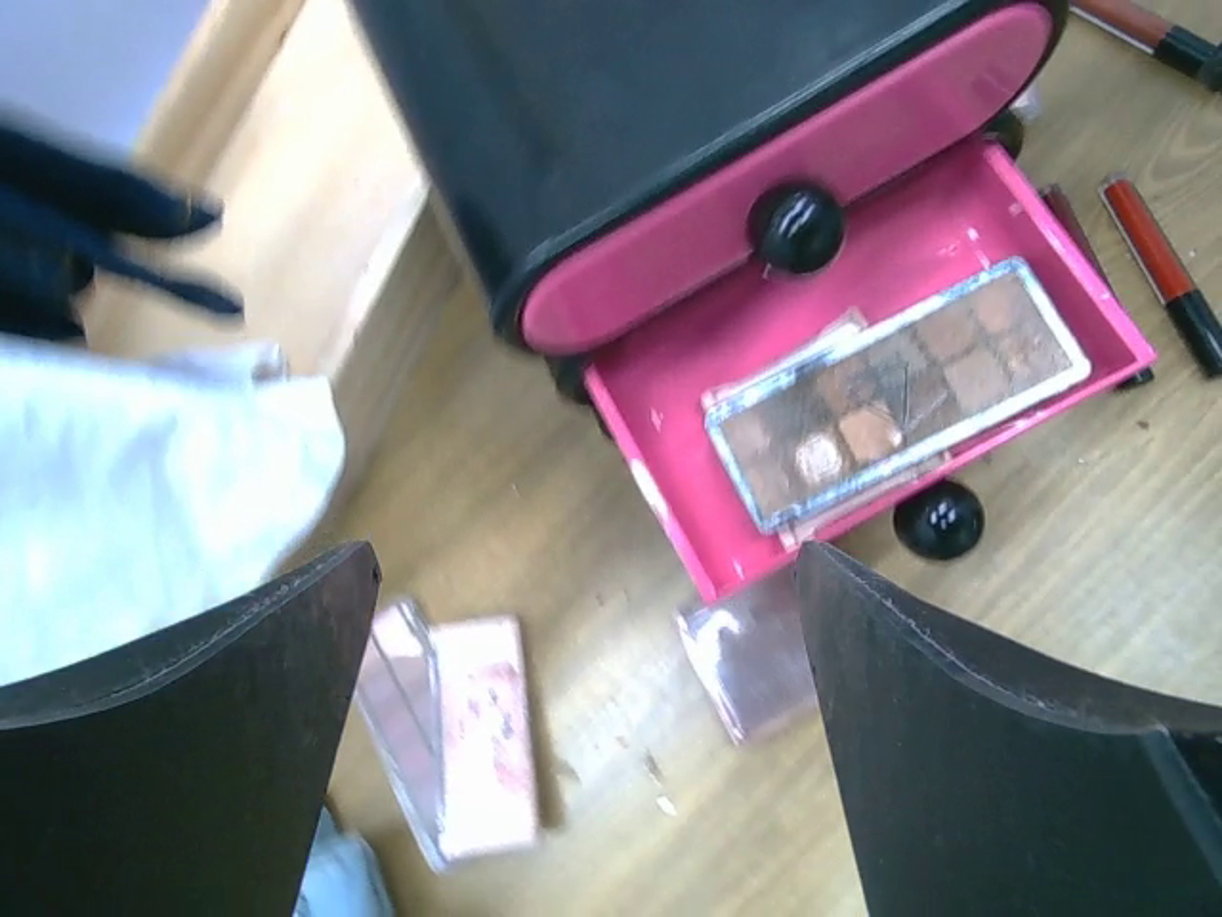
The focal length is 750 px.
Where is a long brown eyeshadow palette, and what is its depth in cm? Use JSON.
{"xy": [812, 434], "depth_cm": 28.3}
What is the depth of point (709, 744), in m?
0.347
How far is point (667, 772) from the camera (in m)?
0.349
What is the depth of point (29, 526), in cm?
18.8
